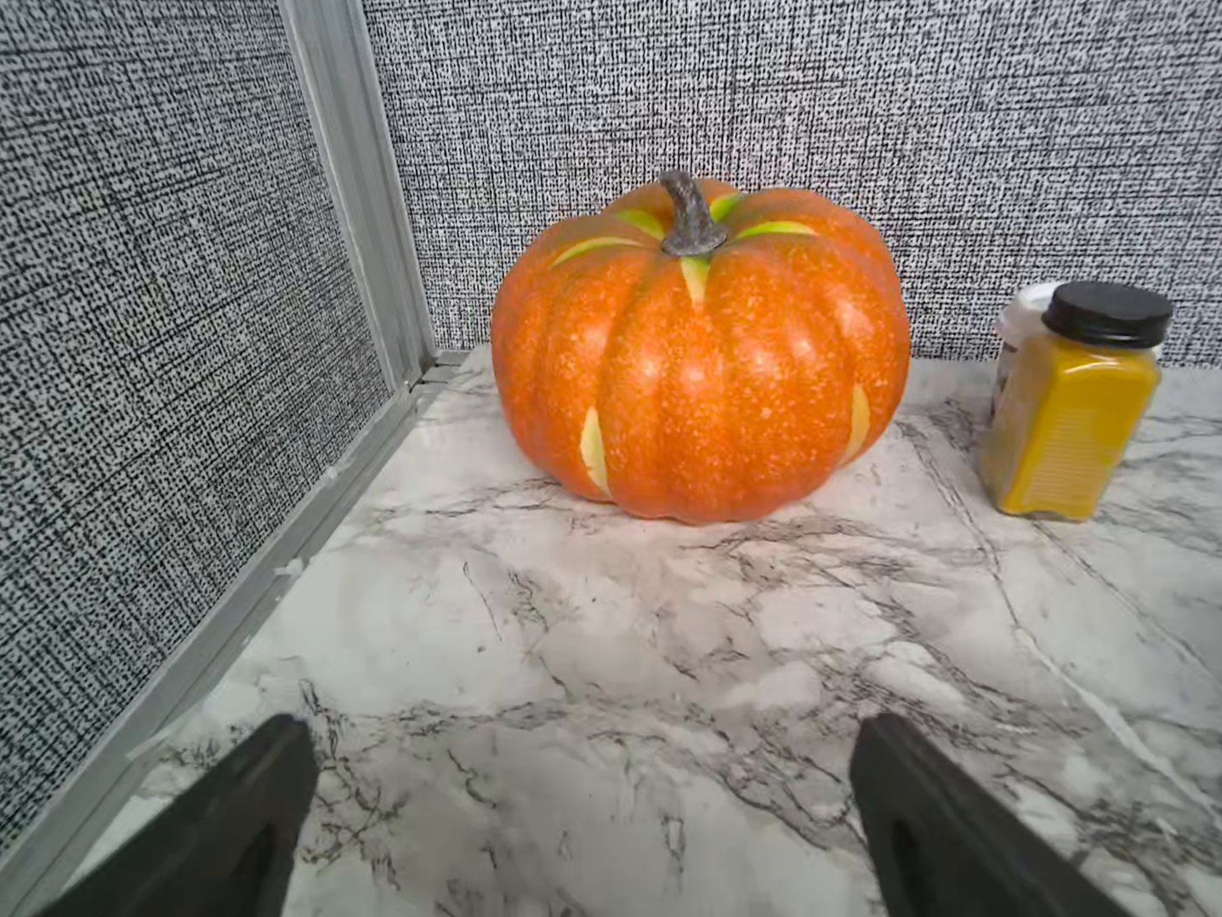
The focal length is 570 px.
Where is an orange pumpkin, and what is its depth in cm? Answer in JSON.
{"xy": [701, 366], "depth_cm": 23.5}
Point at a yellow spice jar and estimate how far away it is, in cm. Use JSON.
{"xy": [1072, 409], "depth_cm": 25.7}
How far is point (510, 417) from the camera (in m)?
0.28
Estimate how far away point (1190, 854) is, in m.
0.18
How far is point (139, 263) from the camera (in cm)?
28.8
